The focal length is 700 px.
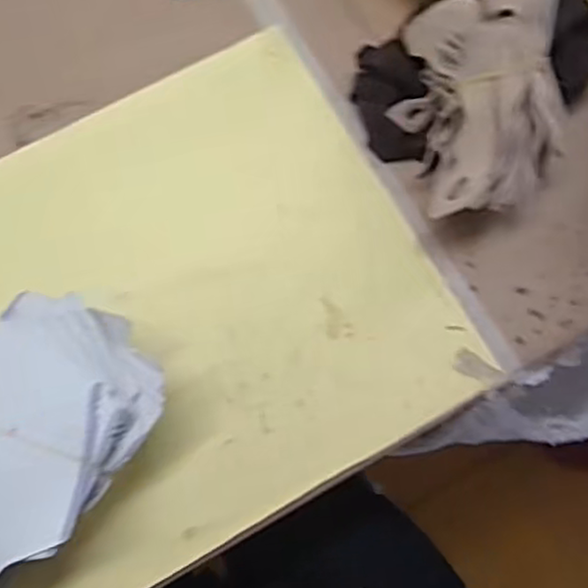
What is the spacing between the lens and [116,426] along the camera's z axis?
39.0 centimetres

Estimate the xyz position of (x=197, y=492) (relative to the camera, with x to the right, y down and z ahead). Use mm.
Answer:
(-64, 132, 454)

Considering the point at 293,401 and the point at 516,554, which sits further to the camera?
the point at 516,554

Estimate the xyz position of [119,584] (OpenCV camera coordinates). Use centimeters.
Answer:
(-11.3, 18.9, 43.4)

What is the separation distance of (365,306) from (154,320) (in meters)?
0.15

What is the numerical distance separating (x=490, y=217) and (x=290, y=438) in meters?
0.22

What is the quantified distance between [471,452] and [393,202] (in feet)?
2.85

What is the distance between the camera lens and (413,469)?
129.1 cm

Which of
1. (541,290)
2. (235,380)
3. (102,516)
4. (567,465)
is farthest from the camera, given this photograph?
(567,465)

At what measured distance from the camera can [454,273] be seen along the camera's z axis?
1.730ft

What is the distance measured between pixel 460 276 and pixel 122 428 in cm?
27.0

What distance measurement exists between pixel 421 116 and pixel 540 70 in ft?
0.26

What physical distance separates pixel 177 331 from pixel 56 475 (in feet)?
0.48

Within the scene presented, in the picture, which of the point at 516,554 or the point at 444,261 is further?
the point at 516,554

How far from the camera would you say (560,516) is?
126.1cm

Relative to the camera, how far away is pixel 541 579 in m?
1.25

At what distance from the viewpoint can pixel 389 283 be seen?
0.52 m

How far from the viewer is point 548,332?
0.53 metres

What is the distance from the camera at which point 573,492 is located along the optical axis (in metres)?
1.26

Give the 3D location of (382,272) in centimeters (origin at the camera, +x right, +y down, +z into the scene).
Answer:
(6.2, -1.4, 51.8)

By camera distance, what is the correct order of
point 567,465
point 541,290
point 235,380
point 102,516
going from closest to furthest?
point 102,516 < point 235,380 < point 541,290 < point 567,465

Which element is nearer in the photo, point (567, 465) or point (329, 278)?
point (329, 278)

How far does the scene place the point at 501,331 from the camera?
0.52 meters
